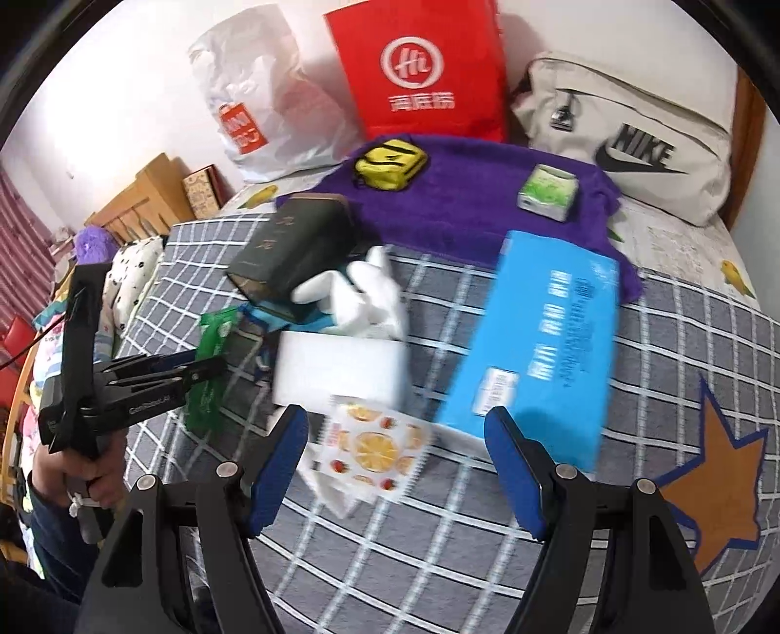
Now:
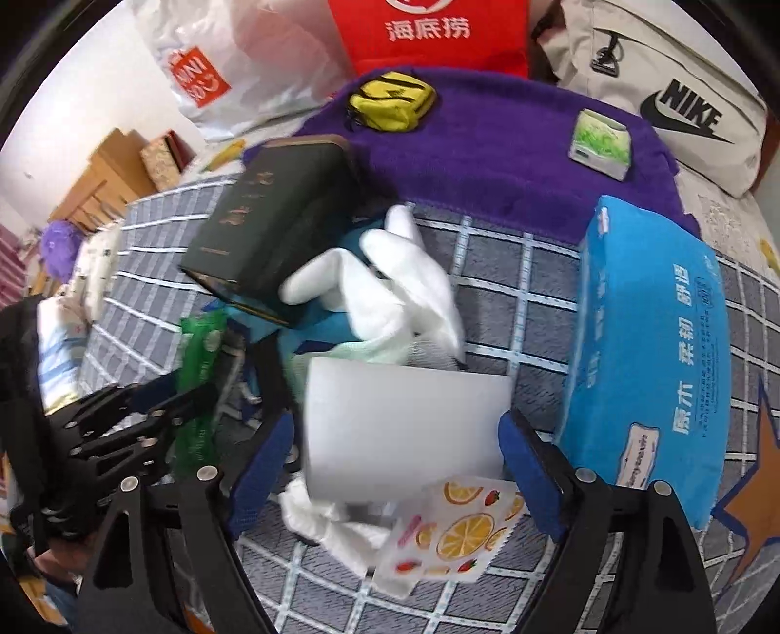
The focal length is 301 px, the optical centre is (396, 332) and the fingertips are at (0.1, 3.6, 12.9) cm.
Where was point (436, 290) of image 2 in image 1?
[389, 298]
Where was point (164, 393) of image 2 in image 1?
[187, 359]
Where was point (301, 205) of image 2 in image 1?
[312, 240]
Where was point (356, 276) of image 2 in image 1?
[341, 289]
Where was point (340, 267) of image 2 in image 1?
[332, 283]
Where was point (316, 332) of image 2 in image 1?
[312, 326]
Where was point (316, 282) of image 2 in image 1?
[315, 291]
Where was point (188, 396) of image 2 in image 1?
[204, 362]
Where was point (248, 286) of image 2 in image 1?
[273, 287]
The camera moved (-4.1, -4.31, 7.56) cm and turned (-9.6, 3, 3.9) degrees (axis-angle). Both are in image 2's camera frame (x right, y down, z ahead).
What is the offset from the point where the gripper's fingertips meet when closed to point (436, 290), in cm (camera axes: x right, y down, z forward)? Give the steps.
Same point in image 1: (389, 298)
Lens distortion: small
Without the rotation = (389, 298) rotated by (9.6, -3, -3.9) degrees = (369, 246)
Shift in x = 369 - 436 = -67 px
Pixels from centre = 369 - 396 = -27 px
Depth = (focal length * move right - pixels from centre * move ahead) / shift = (301 * (-4.1) - (-27) * 7.56) / (-67) = (-1234.1 - (-204.12)) / (-67) = -1029.98 / (-67) = 15.4 cm
Right of the camera = (x - centre x) * depth / focal length = (436 - 396) * 15.4 / 301 = 2.0 cm
Down from the camera = (y - centre y) * depth / focal length = (290 - 332) * 15.4 / 301 = -2.1 cm
Offset = (right, down, depth) - fingertips = (2.0, -2.1, 15.4) - (0.1, 3.6, 12.9) = (1.9, -5.7, 2.5) cm
Between the fingers? no
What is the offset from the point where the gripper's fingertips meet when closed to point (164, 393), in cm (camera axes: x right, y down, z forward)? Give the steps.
Same point in image 1: (187, 359)
Lens distortion: too large to triangulate
Depth by eye ~ 16.3 cm
Right of the camera ~ -16.4 cm
Down from the camera ~ 4.4 cm
Offset = (right, down, depth) - fingertips = (-16.4, 4.4, 16.3) - (0.1, 3.6, 12.9) = (-16.5, 0.8, 3.4) cm
Between the fingers? no
